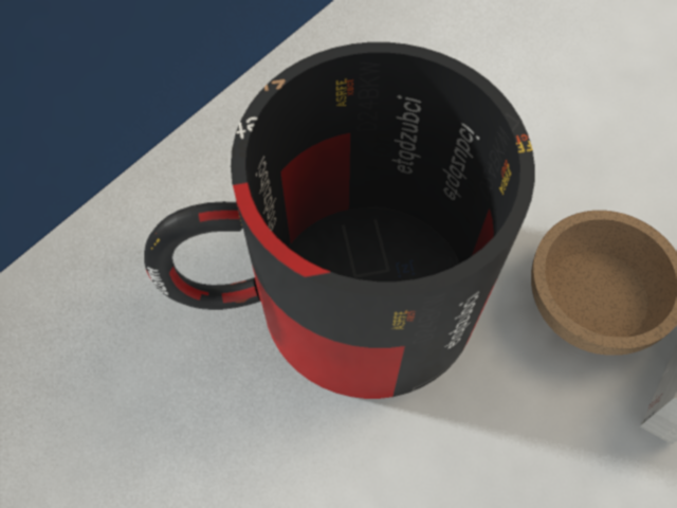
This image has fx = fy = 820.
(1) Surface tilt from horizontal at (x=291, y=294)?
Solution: 89°.
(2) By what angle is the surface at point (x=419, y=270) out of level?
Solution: 0°.
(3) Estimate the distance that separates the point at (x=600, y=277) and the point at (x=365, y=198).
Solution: 4 inches.
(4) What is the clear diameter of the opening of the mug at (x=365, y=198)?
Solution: 3 inches.
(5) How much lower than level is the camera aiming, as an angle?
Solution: 62°.
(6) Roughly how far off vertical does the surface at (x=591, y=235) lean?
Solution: 18°.
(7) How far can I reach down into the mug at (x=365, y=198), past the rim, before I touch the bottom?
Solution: 4 inches.
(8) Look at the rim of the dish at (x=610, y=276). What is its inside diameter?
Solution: 2 inches.
